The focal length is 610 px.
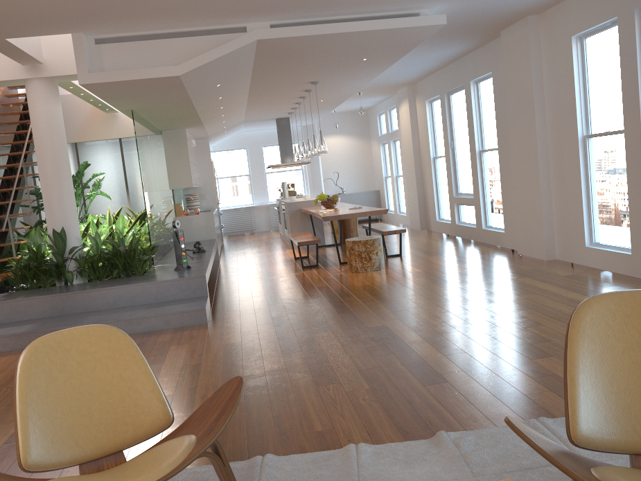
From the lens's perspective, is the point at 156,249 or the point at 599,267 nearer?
the point at 599,267

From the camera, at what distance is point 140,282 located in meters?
6.20

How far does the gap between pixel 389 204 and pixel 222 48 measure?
30.8 feet

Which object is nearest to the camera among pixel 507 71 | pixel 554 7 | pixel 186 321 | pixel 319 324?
pixel 319 324

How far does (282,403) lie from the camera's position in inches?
135

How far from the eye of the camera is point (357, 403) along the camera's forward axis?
332cm

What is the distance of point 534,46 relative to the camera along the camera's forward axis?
6743mm

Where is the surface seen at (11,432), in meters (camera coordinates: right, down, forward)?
(-1.74, 1.08, 3.45)

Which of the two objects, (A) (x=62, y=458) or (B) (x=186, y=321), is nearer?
(A) (x=62, y=458)

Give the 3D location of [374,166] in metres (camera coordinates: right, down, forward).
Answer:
(1.34, -1.83, 15.28)

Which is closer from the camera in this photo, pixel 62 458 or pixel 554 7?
pixel 62 458

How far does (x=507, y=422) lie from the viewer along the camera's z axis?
5.35 ft

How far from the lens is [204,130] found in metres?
11.0

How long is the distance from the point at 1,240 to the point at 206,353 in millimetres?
4205

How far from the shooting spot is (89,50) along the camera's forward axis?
552cm

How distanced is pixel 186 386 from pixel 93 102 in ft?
21.7

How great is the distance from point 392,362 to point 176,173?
723 cm

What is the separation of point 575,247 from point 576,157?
955 mm

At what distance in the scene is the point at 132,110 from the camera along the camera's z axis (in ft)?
24.0

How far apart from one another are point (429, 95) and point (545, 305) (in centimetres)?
636

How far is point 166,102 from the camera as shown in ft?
23.2

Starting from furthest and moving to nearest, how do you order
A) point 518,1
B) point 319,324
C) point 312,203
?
1. point 312,203
2. point 518,1
3. point 319,324

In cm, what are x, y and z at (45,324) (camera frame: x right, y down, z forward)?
(-255, 78, 568)
